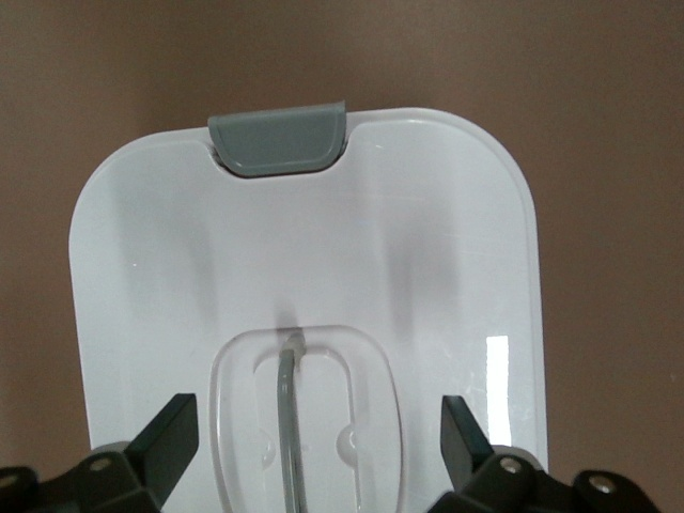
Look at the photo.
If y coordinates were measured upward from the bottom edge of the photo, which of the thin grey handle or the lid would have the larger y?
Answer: the lid
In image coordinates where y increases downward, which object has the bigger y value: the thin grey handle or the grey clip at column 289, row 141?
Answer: the thin grey handle
